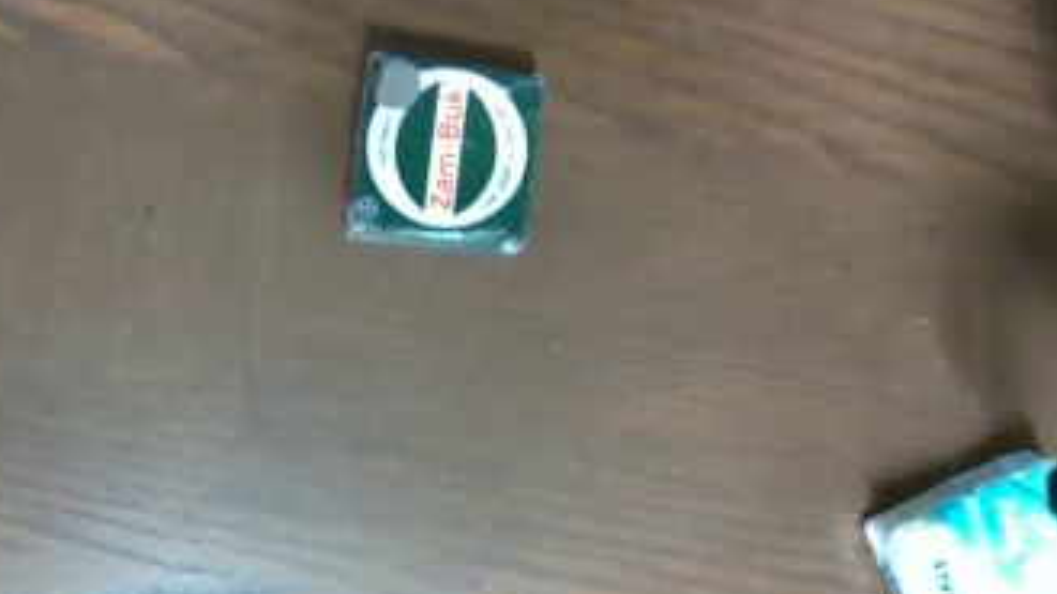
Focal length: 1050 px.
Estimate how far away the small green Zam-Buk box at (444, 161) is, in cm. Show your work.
True size ≈ 6.3 cm
Edges: (434, 244), (457, 66)
Size in the image = √((457 − 434)² + (244 − 66)²) = 179 px
Depth = focal length × true size ÷ size in the image = 1050 × 6.3 ÷ 179 = 37.0 cm
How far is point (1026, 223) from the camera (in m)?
0.406
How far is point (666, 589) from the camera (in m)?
0.383
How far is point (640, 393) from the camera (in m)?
0.387
